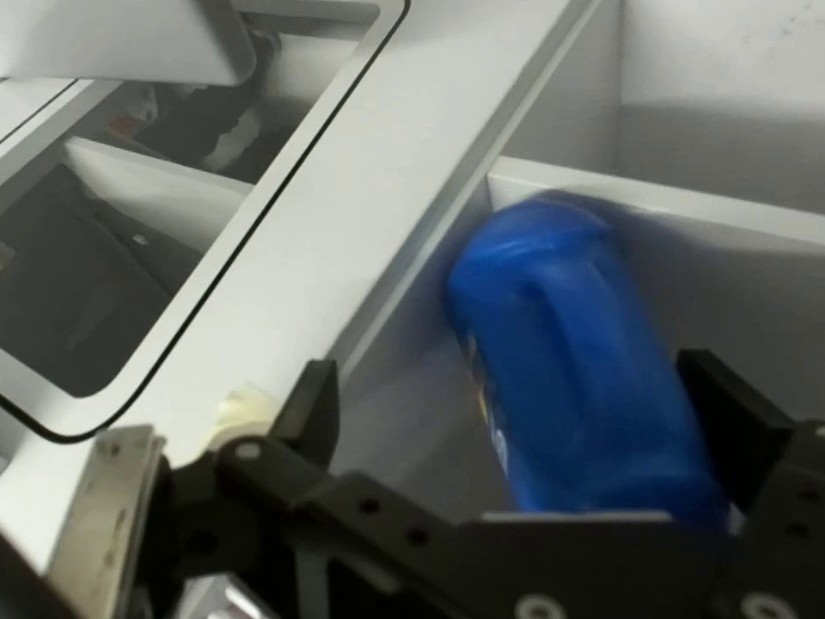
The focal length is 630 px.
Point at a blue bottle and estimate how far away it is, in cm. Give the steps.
Location: (581, 343)
Edge pixels: (486, 417), (668, 349)
Apparent size = sqrt((668 - 486)**2 + (417 - 349)**2) = 194 px
Physical size ~ 4.7 cm
Depth = focal length * physical size / apparent size = 630 * 4.7 / 194 = 15.3 cm
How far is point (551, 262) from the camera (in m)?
0.164
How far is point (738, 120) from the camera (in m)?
0.264
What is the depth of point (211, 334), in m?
0.178
